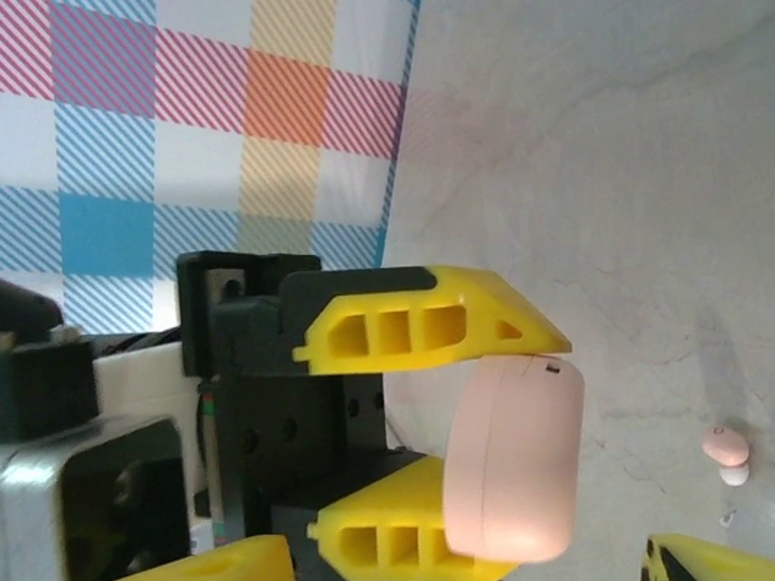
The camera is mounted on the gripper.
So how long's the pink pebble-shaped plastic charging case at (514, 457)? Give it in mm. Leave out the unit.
45
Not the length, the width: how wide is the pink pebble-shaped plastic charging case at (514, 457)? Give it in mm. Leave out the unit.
29
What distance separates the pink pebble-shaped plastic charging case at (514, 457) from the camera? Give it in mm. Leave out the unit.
119
